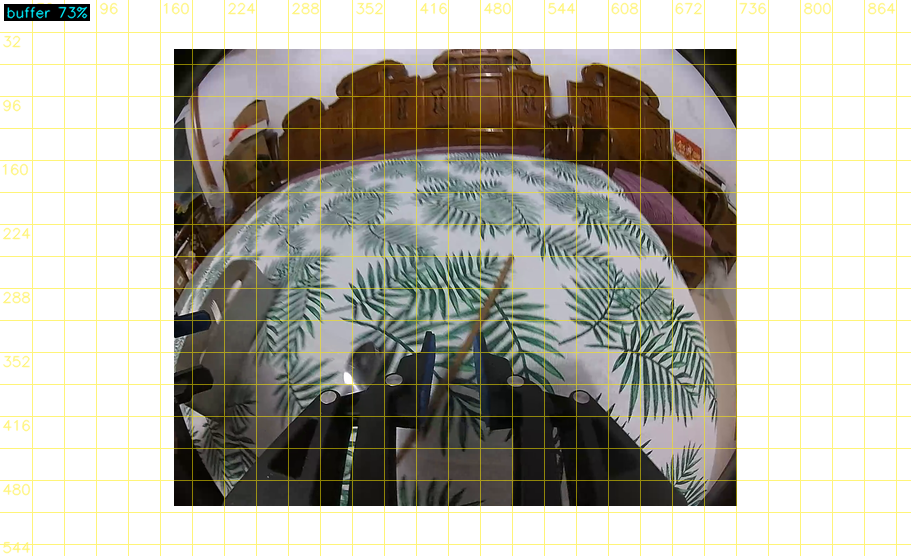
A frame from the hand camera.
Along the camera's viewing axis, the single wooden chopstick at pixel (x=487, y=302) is 181 millimetres out.
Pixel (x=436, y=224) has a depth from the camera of 267 millimetres.
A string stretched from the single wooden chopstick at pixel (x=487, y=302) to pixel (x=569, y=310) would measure 72 millimetres.
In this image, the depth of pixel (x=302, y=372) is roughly 145 millimetres.
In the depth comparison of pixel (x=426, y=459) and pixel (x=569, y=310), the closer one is pixel (x=426, y=459).
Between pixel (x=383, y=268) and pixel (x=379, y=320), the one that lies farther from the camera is pixel (x=383, y=268).
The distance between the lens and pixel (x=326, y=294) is 204 millimetres.
